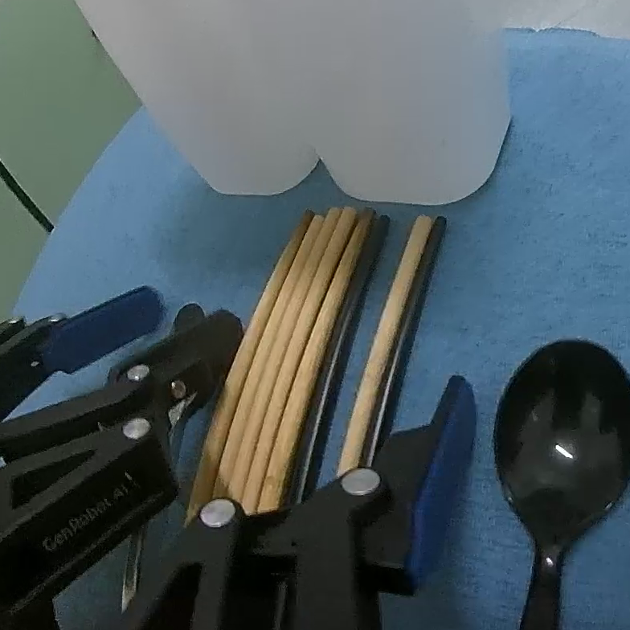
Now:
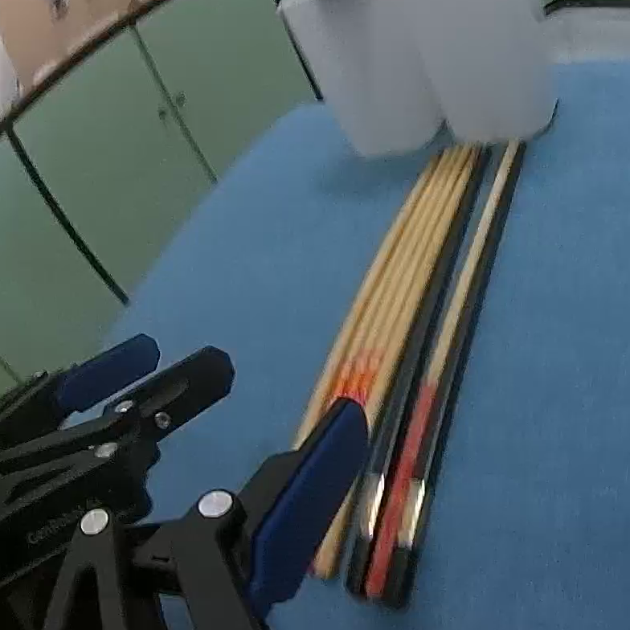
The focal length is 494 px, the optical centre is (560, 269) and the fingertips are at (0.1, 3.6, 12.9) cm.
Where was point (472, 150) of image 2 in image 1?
[357, 222]
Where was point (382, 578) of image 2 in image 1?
out of view
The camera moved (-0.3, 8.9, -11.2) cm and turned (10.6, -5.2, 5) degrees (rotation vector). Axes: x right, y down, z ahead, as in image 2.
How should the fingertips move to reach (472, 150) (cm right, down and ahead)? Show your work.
Same point in image 1: (357, 222)
Lens distortion: significant, but it mostly cancels in the depth
Corrected for the turn = (357, 222) rotated by (-10.6, 5.2, -5) degrees = (408, 329)
Disparity in y = 329 − 150 = 179 px
Pixels from centre = 329 − 269 = 60 px
Depth = (focal length × move down − pixels from centre × move ahead) / disparity = (494 × 8.9 − 60 × (-11.2)) / 179 = (4396.6 − (-672)) / 179 = 5068.6 / 179 = 28.3 cm
Right of the camera ≈ -5.3 cm
Down from the camera ≈ -7.0 cm
From the fingertips = (right, down, depth) − fingertips = (-5.3, -7.0, 28.3) − (0.1, 3.6, 12.9) = (-5.4, -10.6, 15.4) cm
Is that point where the fingertips would close? no
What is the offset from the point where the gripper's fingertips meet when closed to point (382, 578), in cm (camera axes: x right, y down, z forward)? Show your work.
Same point in image 1: out of view, so can't triangulate
Estimated depth ≈ 12.0 cm
Right of the camera ≈ -5.4 cm
Down from the camera ≈ 9.3 cm
From the fingertips = (right, down, depth) − fingertips = (-5.4, 9.3, 12.0) − (0.1, 3.6, 12.9) = (-5.5, 5.7, -0.9) cm
Is that point where the fingertips would close? no
